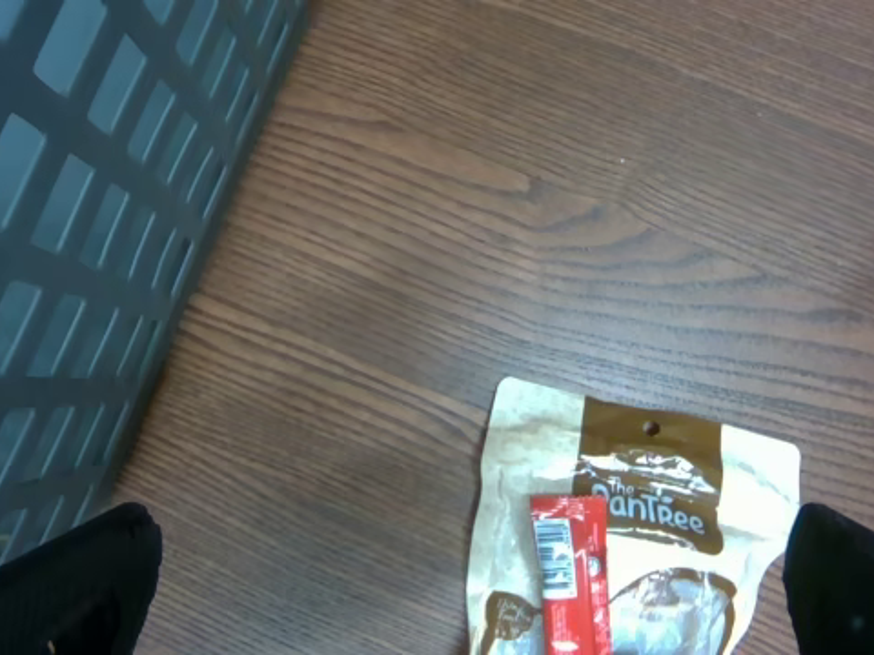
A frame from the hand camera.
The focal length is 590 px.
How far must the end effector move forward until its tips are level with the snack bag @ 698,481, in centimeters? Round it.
Something like 15 centimeters.
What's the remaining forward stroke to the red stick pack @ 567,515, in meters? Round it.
Approximately 0.13 meters.
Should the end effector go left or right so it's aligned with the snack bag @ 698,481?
right
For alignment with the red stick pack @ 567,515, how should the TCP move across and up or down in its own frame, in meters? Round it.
The alignment correction needed for the red stick pack @ 567,515 in gripper coordinates is 0.05 meters to the right and 0.12 meters down.
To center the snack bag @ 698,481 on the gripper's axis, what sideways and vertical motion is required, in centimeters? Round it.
The alignment correction needed for the snack bag @ 698,481 in the gripper frame is 11 centimeters to the right and 11 centimeters down.
